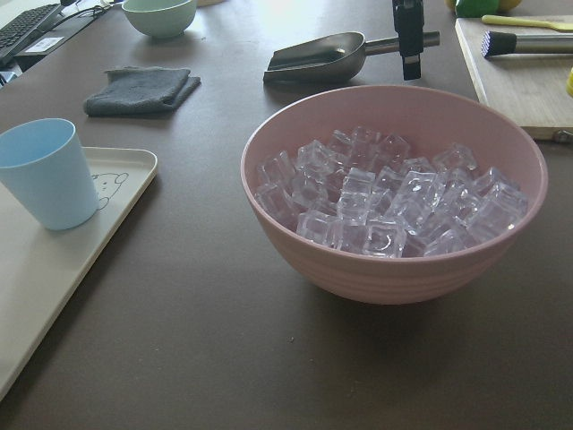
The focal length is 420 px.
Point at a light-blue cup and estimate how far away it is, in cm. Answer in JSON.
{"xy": [45, 170], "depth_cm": 34.6}
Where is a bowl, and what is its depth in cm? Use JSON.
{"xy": [432, 118], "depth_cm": 34.8}
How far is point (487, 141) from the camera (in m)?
0.32
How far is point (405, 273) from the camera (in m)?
0.22
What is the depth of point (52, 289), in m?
0.34
